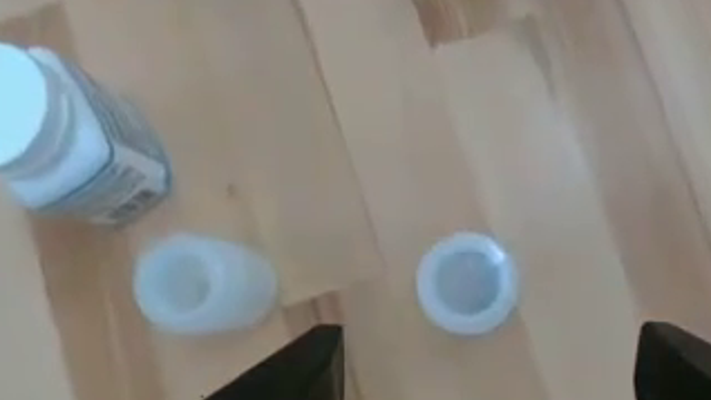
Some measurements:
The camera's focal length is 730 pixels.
Give me the depth of the surface at <653, 394>.
Approx. 94 mm.
How far off is the surface at <77, 184> from whoever took this picture?
Approx. 247 mm.
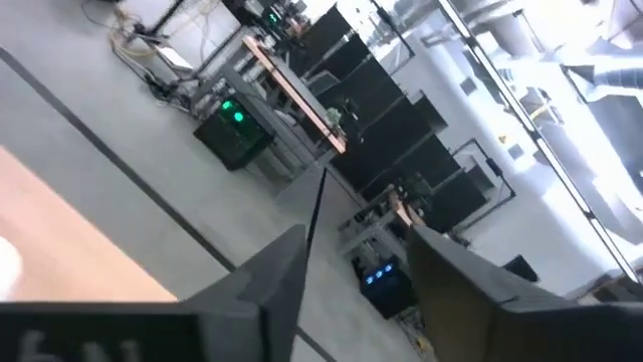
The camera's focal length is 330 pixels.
Give me the depth of the surface at <187, 35>.
Approx. 3274 mm.
How far off is the surface at <445, 177> from whoever took this picture?
Approx. 4269 mm.
